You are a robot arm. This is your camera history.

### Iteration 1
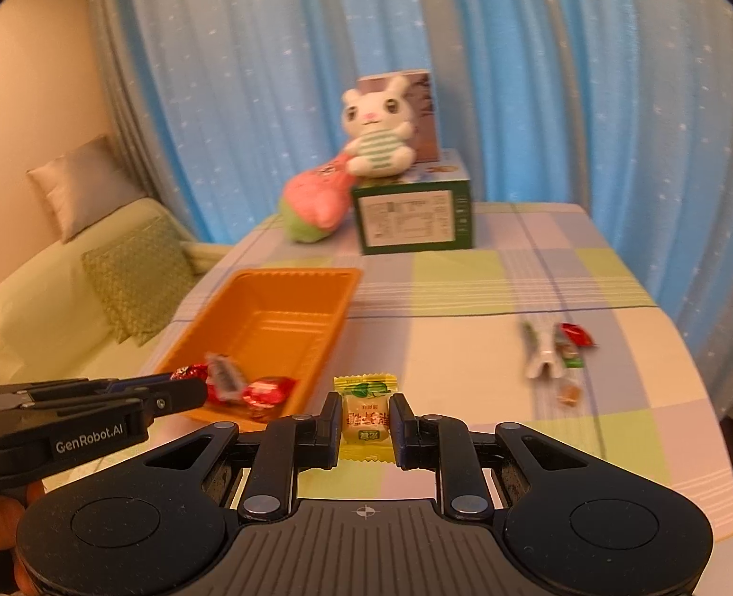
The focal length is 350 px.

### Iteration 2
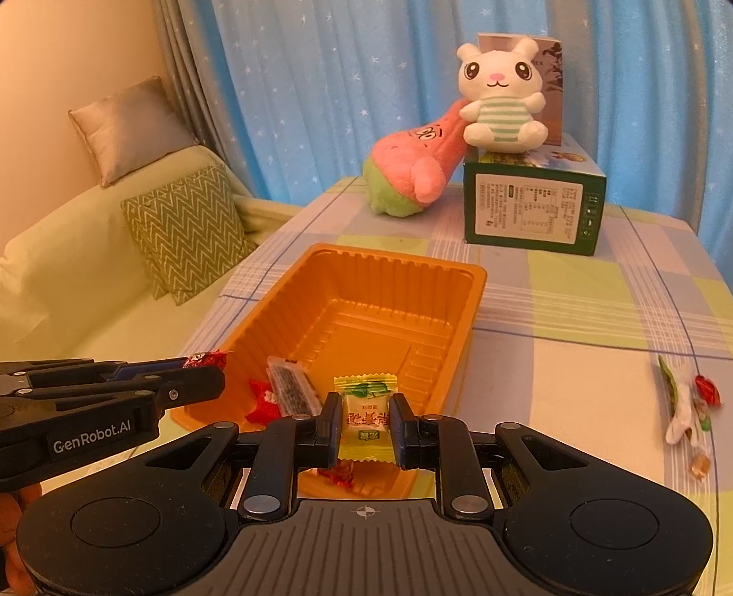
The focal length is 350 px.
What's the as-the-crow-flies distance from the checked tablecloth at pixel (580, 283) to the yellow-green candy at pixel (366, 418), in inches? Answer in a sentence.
The direct distance between the checked tablecloth at pixel (580, 283) and the yellow-green candy at pixel (366, 418) works out to 15.9 inches.
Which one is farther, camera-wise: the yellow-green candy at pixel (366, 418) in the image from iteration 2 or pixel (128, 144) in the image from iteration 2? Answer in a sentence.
Comparing the yellow-green candy at pixel (366, 418) in the image from iteration 2 with pixel (128, 144) in the image from iteration 2, the object at greater depth is pixel (128, 144) in the image from iteration 2.
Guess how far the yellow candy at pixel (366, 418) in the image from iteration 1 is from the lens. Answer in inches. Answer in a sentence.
The yellow candy at pixel (366, 418) in the image from iteration 1 lies at roughly 5.3 inches from the camera.
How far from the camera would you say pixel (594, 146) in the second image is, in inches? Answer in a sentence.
Relative to the camera, pixel (594, 146) in the second image sits at a depth of 22.3 inches.
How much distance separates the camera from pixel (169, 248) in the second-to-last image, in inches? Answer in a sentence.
The distance from the camera to pixel (169, 248) in the second-to-last image comes out to 48.8 inches.
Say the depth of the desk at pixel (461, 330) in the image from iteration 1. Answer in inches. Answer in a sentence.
As far as I can tell, the desk at pixel (461, 330) in the image from iteration 1 is 17.8 inches from the camera.
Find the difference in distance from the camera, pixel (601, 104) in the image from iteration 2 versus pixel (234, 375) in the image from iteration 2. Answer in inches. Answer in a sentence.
The front-to-back separation from pixel (234, 375) in the image from iteration 2 back to pixel (601, 104) in the image from iteration 2 is 8.0 inches.
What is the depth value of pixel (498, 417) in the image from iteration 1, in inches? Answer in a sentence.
The distance between the lens and pixel (498, 417) in the image from iteration 1 is 13.3 inches.
